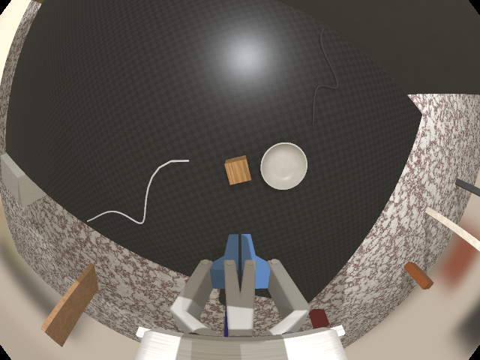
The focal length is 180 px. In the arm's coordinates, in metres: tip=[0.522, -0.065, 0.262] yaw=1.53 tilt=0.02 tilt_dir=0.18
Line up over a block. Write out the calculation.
Block: at (238, 169)
Spot straight below the gripper: (238, 172)
Error right in the picture ≈ -0.001 m
Error up in the picture ≈ 0.004 m
Picture right, in the arm's axes = (cos(yaw), sin(yaw)) = (cos(1.53), sin(1.53)) = (0.041, 0.999)
Picture up, in the arm's axes = (-sin(yaw), cos(yaw)) = (-0.999, 0.041)
Move = error right × picture right + error up × picture up = -0.001 × (0.041, 0.999) + 0.004 × (-0.999, 0.041) = (-0.004, -0.001) m
Goal = tip + move = (0.522, -0.065) + (-0.004, -0.001) = (0.518, -0.066) m
Distance to move = √((-0.004)² + (-0.001)²) = 0.004 m
Lined up to begin with (within 0.02 m)? 0.004 < 0.02, so yes
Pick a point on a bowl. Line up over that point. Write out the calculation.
Bowl: at (283, 166)
Spot straight below the gripper: (238, 172)
Error right in the picture ≈ 0.099 m
Error up in the picture ≈ 0.003 m
Picture right, in the arm's axes = (cos(yaw), sin(yaw)) = (cos(1.53), sin(1.53)) = (0.041, 0.999)
Picture up, in the arm's axes = (-sin(yaw), cos(yaw)) = (-0.999, 0.041)
Move = error right × picture right + error up × picture up = 0.099 × (0.041, 0.999) + 0.003 × (-0.999, 0.041) = (0.001, 0.099) m
Goal = tip + move = (0.522, -0.065) + (0.001, 0.099) = (0.523, 0.034) m
Distance to move = √(0.001² + 0.099²) = 0.099 m
Lined up to begin with (within 0.02 m)? 0.099 ≥ 0.02, so no
